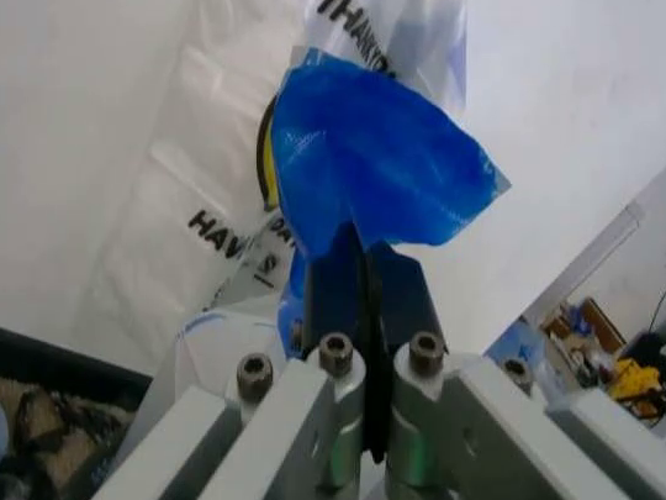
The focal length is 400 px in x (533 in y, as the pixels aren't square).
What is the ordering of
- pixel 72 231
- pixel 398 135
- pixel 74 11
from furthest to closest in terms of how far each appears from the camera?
pixel 72 231
pixel 74 11
pixel 398 135

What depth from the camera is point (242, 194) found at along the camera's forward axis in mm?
305

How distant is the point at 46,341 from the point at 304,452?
462 millimetres

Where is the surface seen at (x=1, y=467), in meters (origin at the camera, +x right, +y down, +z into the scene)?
(-0.316, 0.155, 0.369)

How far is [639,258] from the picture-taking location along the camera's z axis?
137.81 inches

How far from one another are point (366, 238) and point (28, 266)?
0.392 m

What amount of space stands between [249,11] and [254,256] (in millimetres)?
187

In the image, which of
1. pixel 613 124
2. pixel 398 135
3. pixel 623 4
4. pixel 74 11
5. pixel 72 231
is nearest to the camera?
pixel 398 135

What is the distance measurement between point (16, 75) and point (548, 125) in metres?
0.542

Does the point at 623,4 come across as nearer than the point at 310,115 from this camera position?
No

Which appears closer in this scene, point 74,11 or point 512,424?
point 512,424

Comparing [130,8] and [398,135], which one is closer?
[398,135]

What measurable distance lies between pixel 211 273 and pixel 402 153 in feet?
0.731

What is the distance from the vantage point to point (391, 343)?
94 mm

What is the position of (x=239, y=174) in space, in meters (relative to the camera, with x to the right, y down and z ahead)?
(-0.071, -0.043, 0.305)

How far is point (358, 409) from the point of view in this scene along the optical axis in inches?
3.41

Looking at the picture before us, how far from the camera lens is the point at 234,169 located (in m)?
0.305

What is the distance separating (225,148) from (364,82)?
21.0cm

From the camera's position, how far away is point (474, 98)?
17.34 inches

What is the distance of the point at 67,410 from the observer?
43.6cm

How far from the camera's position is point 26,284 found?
1.255 feet

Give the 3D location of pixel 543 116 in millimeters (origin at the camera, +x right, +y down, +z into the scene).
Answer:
(252, -120, 482)

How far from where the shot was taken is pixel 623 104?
0.507m
